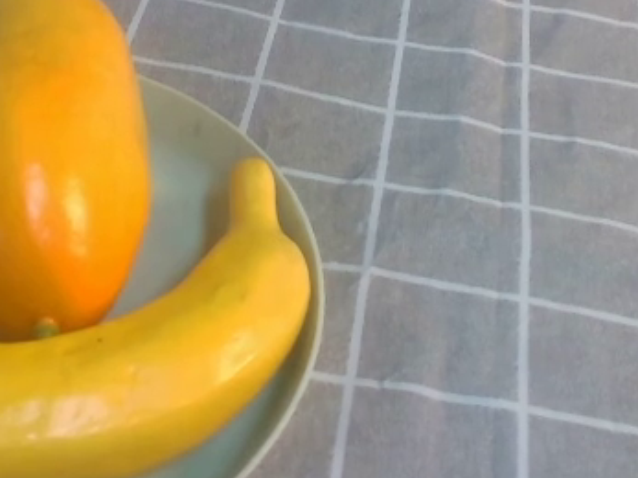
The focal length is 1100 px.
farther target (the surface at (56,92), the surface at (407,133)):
The surface at (407,133).
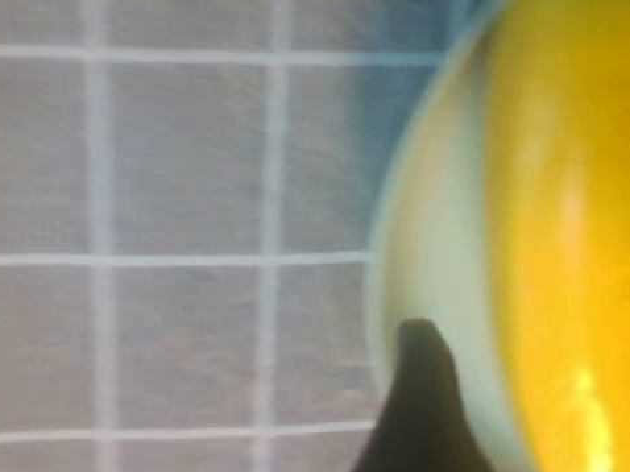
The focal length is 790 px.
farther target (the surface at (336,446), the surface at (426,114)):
The surface at (336,446).
